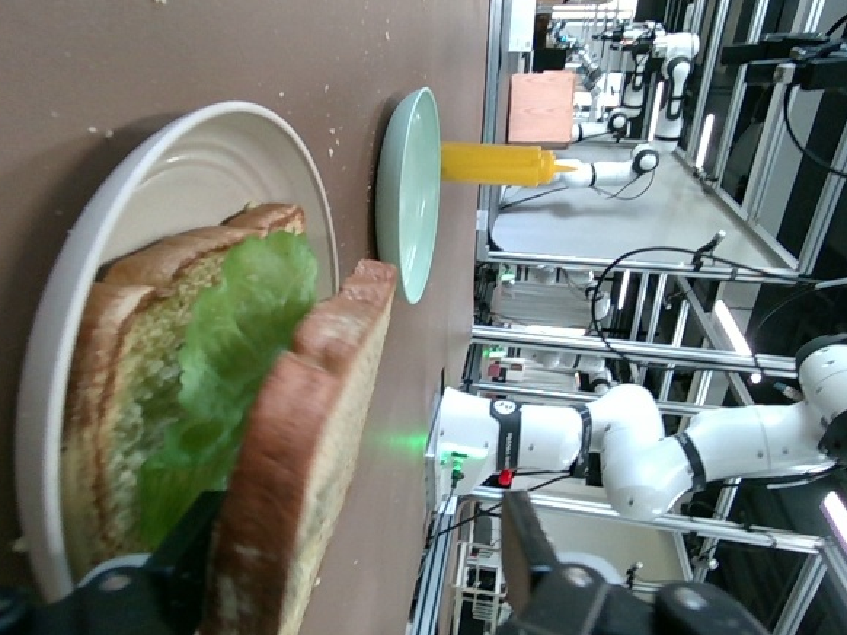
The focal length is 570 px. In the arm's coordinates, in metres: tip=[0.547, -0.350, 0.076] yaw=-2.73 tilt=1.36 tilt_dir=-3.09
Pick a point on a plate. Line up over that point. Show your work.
Plate: at (227, 156)
Where the gripper would land: (336, 506)
Error right in the picture ≈ 0.084 m, ignoring height (the point only appears left of the landing spot because of the viewpoint)
Error up in the picture ≈ 0.085 m
Picture right, in the arm's axes = (cos(yaw), sin(yaw)) = (cos(-2.73), sin(-2.73)) = (-0.916, -0.400)
Picture up, in the arm's axes = (-sin(yaw), cos(yaw)) = (0.400, -0.916)
Move = error right · picture right + error up · picture up = 0.084 · (-0.916, -0.400) + 0.085 · (0.400, -0.916) = (-0.043, -0.111) m
Goal = tip + move = (0.547, -0.350) + (-0.043, -0.111) = (0.504, -0.461) m
Length of the move = √((-0.043)² + (-0.111)²) = 0.119 m
Already lined up (within 0.02 m)? 0.119 ≥ 0.02, so no
